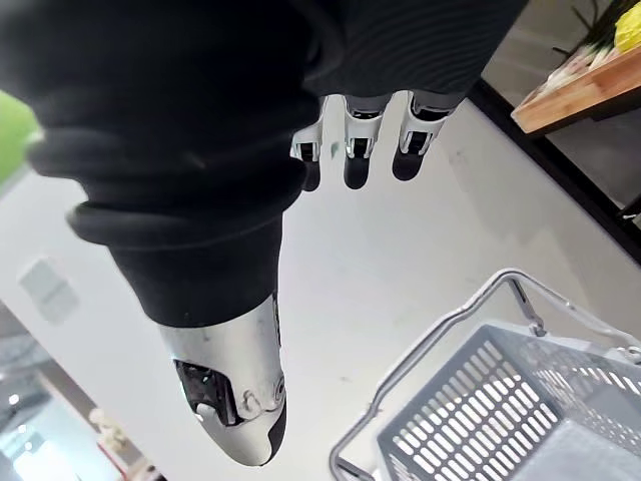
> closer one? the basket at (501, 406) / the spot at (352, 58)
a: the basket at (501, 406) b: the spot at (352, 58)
b
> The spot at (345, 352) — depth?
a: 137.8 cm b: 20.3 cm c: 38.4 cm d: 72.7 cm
d
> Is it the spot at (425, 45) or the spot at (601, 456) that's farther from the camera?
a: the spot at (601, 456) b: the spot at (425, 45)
a
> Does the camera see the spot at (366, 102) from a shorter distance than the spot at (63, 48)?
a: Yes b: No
b
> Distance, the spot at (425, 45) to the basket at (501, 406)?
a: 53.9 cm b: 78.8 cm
a
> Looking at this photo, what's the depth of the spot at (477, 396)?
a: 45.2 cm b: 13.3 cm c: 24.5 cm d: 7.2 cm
a
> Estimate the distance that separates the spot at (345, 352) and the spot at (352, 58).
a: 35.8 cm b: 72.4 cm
b
